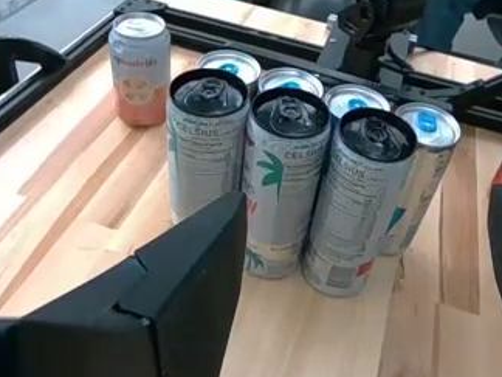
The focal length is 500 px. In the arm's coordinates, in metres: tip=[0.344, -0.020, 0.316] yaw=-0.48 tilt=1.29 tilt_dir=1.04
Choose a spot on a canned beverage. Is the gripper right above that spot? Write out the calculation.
Canned beverage: pixel (208, 92)
Going straight down, the gripper lands: below the picture
Error right in the picture ≈ -0.064 m
Error up in the picture ≈ 0.218 m
Picture right, in the arm's axes = (cos(yaw), sin(yaw)) = (cos(-0.48), sin(-0.48)) = (0.887, -0.462)
Picture up, in the arm's axes = (-sin(yaw), cos(yaw)) = (0.462, 0.887)
Move = error right * picture right + error up * picture up = -0.064 * (0.887, -0.462) + 0.218 * (0.462, 0.887) = (0.044, 0.223) m
New position = tip + move = (0.344, -0.020) + (0.044, 0.223) = (0.388, 0.203) m
Distance to move = sqrt(0.044^2 + 0.223^2) = 0.227 m
Lined up (within 0.02 m)? 0.227 >= 0.02, so no
